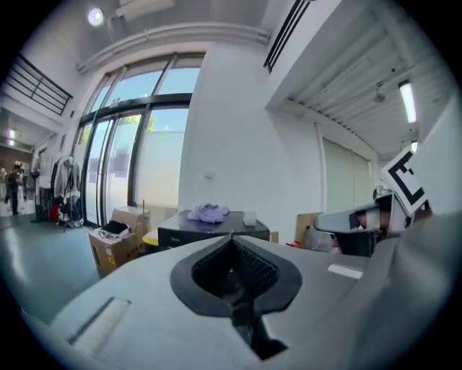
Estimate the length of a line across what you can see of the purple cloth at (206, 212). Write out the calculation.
Physical span ≈ 22.1 cm
Edges: (190, 211), (223, 215)
Apparent span = sqrt((223 - 190)^2 + (215 - 211)^2) = 33 px
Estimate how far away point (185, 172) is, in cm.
128.0
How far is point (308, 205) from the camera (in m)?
1.508
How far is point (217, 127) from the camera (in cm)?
135.4
